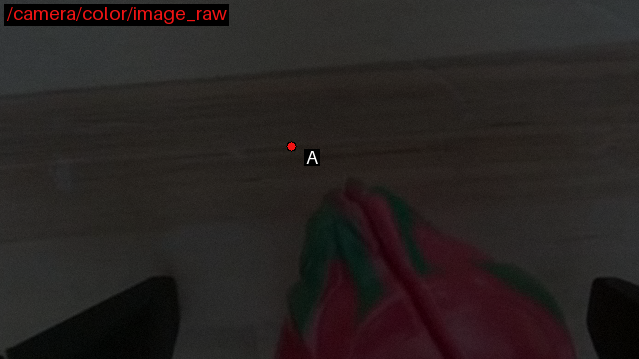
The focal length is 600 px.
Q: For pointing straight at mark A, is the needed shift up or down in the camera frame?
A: up
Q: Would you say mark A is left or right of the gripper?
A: left
